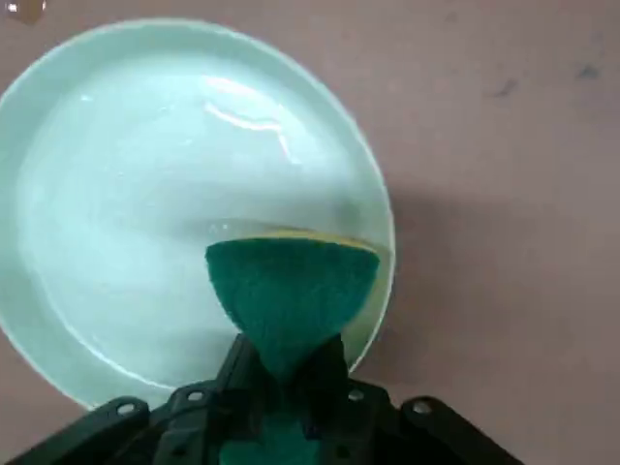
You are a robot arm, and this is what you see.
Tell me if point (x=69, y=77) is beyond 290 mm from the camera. No.
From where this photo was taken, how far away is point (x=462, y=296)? 17.7 cm.
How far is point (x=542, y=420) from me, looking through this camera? 18.8 cm.
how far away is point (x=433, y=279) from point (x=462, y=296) 1.7 cm.
